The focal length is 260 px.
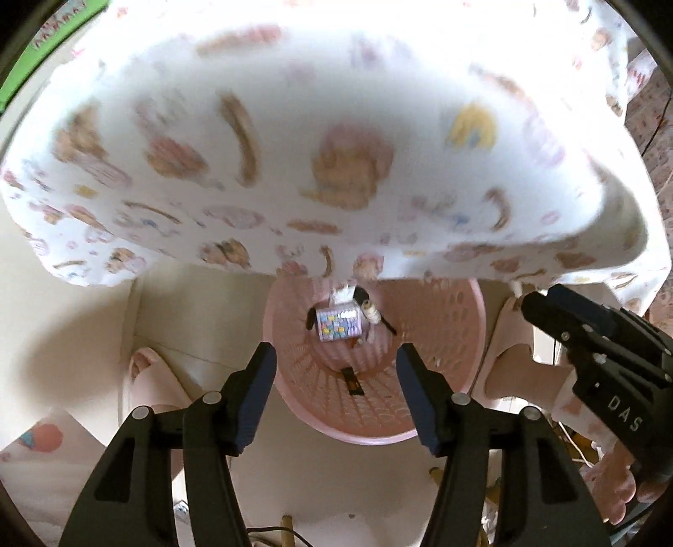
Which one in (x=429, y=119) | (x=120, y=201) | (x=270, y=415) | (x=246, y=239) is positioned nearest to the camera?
(x=429, y=119)

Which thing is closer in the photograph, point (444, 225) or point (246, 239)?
point (444, 225)

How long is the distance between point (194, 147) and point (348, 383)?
384 mm

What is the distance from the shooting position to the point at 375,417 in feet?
0.89

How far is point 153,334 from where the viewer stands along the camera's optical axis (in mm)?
416

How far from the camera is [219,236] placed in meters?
0.14

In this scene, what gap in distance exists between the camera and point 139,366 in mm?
374

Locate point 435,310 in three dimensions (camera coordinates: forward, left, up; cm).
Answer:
(34.1, -14.0, -4.1)

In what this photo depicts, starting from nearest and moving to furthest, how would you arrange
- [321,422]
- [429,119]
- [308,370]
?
1. [429,119]
2. [321,422]
3. [308,370]

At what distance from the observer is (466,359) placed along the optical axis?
26.2 cm

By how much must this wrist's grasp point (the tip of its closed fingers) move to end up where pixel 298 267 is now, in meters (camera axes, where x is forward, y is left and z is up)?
(0.055, 0.026, 0.044)

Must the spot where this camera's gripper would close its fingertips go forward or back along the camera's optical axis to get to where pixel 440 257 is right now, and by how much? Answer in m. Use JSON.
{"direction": "forward", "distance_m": 0.034}

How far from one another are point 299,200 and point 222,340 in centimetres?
41.4

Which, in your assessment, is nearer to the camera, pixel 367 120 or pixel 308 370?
pixel 367 120

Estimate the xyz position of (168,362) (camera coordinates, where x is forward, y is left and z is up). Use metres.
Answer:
(0.411, 0.323, -0.158)

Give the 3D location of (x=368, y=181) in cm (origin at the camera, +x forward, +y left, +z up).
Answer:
(7.6, -1.1, 3.1)

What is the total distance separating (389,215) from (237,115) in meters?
0.07

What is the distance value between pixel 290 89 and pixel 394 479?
1.955 ft

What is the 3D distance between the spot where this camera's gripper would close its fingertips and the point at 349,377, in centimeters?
30.1

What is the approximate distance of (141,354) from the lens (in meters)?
0.39

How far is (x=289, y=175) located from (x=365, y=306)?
38.7cm

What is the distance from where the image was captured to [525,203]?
71 millimetres

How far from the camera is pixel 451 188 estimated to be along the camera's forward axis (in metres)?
0.07

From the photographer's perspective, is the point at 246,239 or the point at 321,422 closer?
the point at 246,239

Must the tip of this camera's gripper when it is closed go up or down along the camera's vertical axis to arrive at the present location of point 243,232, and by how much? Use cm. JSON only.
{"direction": "up", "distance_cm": 6.2}

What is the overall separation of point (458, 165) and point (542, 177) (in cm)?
3.3

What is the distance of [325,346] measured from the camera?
438 mm
